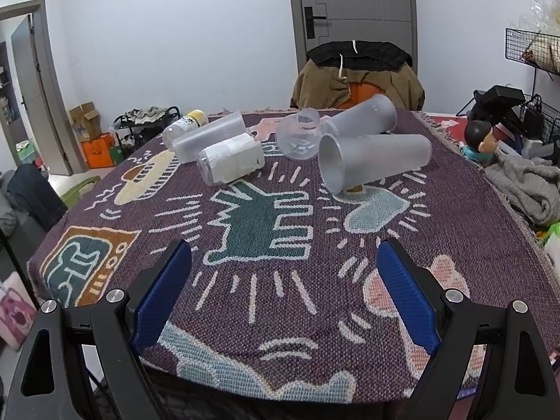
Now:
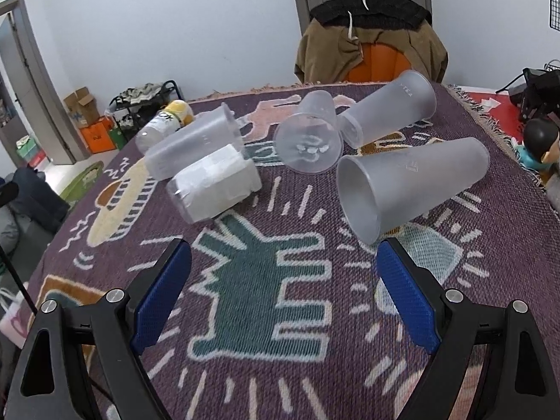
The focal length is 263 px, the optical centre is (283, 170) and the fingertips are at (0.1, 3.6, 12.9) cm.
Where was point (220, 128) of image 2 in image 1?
[237, 124]
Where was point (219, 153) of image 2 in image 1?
[237, 137]
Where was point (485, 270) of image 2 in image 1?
[427, 213]
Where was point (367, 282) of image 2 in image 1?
[338, 216]
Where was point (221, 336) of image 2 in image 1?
[231, 248]
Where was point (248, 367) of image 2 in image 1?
[251, 267]
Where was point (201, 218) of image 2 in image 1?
[218, 181]
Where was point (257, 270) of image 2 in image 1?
[260, 210]
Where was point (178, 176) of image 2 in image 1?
[206, 149]
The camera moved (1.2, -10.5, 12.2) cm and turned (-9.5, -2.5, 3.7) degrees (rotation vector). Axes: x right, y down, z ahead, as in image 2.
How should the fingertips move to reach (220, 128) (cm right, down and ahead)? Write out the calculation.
Match in image 1: (237, 124)
Lens distortion: small
With the camera's turn undone = (237, 124) rotated by (9.5, 2.5, -3.7) degrees = (243, 81)
Shift in y = 81 - 128 = -47 px
Pixels from centre = 81 - 170 = -89 px
Depth = (focal length · move down - pixels from centre · move ahead) / shift = (263 · (-10.5) - (-89) · 12.2) / (-47) = (-2761.5 - (-1085.8)) / (-47) = -1675.7 / (-47) = 35.7 cm
Right of the camera ≈ -8.8 cm
Down from the camera ≈ -5.9 cm
From the fingertips = (right, down, depth) - fingertips = (-8.8, -5.9, 35.7) - (0.1, 3.6, 12.9) = (-8.9, -9.5, 22.8) cm
Is that point where the fingertips would close? no
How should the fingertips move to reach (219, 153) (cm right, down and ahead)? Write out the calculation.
Match in image 1: (237, 137)
Lens distortion: small
With the camera's turn undone = (237, 137) rotated by (9.5, 2.5, -3.7) degrees = (244, 95)
Shift in y = 95 - 153 = -58 px
Pixels from centre = 95 - 170 = -75 px
Depth = (focal length · move down - pixels from centre · move ahead) / shift = (263 · (-10.5) - (-75) · 12.2) / (-58) = (-2761.5 - (-915)) / (-58) = -1846.5 / (-58) = 31.8 cm
Right of the camera ≈ -7.9 cm
Down from the camera ≈ -2.2 cm
From the fingertips = (right, down, depth) - fingertips = (-7.9, -2.2, 31.8) - (0.1, 3.6, 12.9) = (-8.0, -5.8, 18.9) cm
Is that point where the fingertips would close? no
